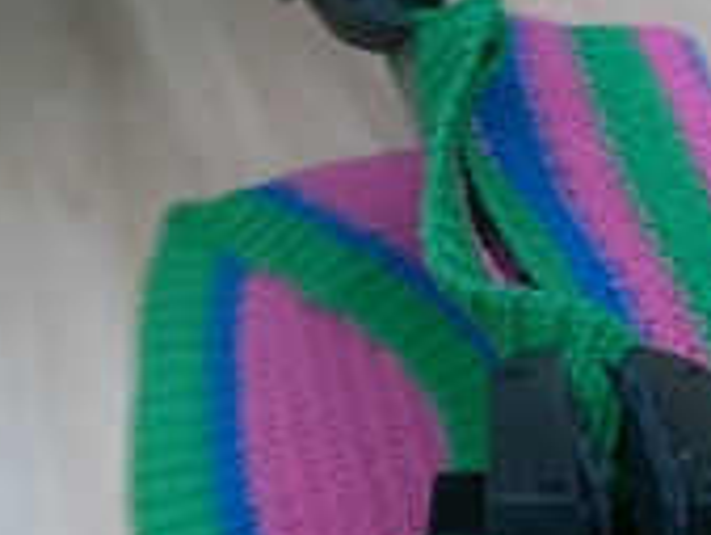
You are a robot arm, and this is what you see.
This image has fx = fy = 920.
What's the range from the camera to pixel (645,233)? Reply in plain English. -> The distance from the camera to pixel (645,233) is 8.3 in.
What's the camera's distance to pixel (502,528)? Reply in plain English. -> Measured from the camera, pixel (502,528) is 2.8 in away.
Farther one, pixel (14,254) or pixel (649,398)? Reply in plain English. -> Comparing pixel (649,398) and pixel (14,254), the more distant object is pixel (14,254).
